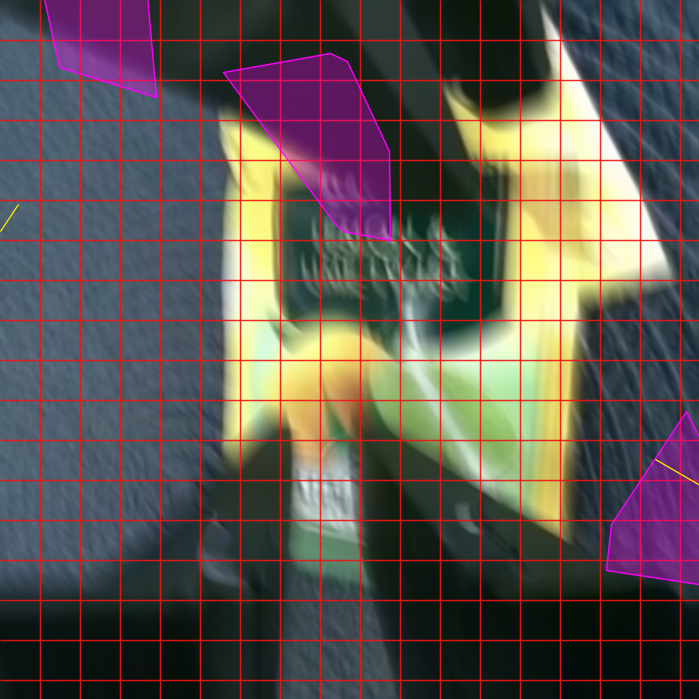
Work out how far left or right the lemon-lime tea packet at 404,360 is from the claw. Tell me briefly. It's 0.011 metres right.
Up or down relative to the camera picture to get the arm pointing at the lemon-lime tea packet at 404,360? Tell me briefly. Up, in the image.
